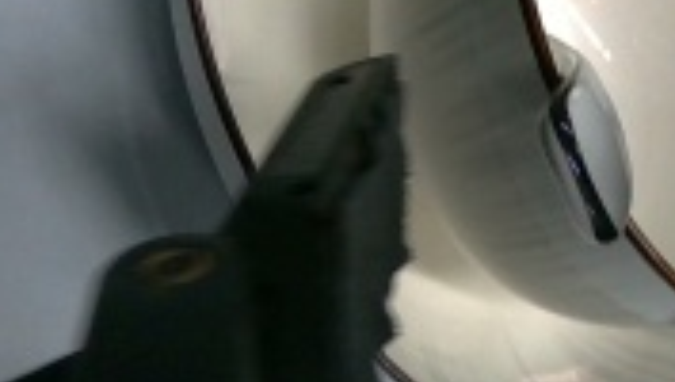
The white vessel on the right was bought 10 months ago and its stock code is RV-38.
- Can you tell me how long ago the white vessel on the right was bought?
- 10 months ago
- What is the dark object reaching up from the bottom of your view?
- Your own gripper jaw
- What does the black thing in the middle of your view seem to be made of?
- It seems to be made of black plastic.
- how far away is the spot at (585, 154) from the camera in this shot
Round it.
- 0.12 m.
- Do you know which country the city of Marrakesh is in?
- Morocco
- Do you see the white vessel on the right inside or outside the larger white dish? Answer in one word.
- Inside
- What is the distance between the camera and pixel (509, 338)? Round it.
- 0.18 m.
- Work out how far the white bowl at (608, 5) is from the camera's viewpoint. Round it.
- 0.21 m.
